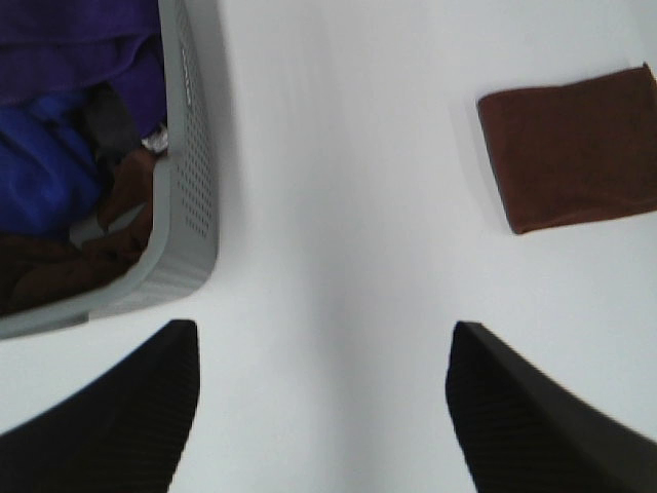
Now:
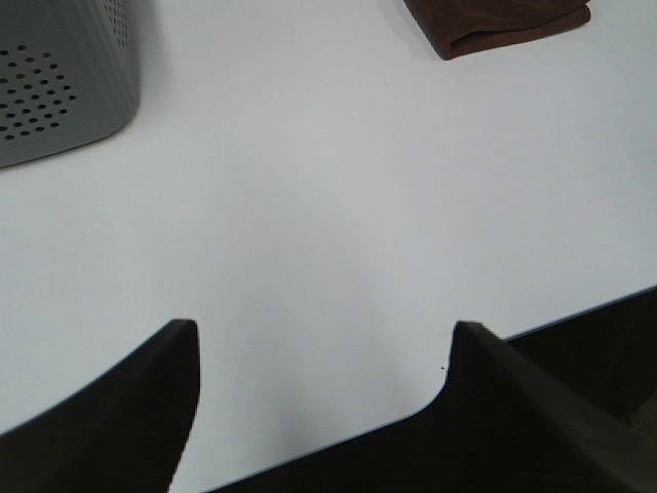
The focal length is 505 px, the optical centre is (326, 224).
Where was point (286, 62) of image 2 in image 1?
[357, 224]
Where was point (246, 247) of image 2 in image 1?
[303, 428]
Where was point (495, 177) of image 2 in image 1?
hidden
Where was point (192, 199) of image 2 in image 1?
[260, 373]
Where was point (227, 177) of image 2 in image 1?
[291, 352]
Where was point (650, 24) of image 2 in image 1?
out of view
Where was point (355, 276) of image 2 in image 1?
[392, 471]
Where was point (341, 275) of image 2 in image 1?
[380, 468]
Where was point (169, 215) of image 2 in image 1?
[240, 386]
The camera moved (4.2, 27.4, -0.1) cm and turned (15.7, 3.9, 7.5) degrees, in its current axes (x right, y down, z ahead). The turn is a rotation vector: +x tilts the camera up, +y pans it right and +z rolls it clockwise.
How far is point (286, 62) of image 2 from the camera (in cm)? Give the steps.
Match in image 1: (357, 224)
Lens distortion: small
With the camera's turn undone = (357, 224) rotated by (-15.7, -3.9, -7.5) degrees = (332, 363)
Disparity in y = 363 - 62 = 301 px
Pixels from centre = 363 - 224 = 139 px
Depth = (focal length * move down - pixels from centre * move ahead) / disparity = (505 * 27.4 - 139 * (-0.1)) / 301 = (13837 - (-13.9)) / 301 = 13850.9 / 301 = 46.0 cm
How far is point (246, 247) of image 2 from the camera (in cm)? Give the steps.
Match in image 1: (303, 428)
Lens distortion: small
With the camera's turn undone = (303, 428) rotated by (-15.7, -3.9, -7.5) degrees = (303, 619)
Disparity in y = 619 - 247 = 372 px
Pixels from centre = 619 - 224 = 395 px
Depth = (focal length * move down - pixels from centre * move ahead) / disparity = (505 * 27.4 - 395 * (-0.1)) / 372 = (13837 - (-39.5)) / 372 = 13876.5 / 372 = 37.3 cm
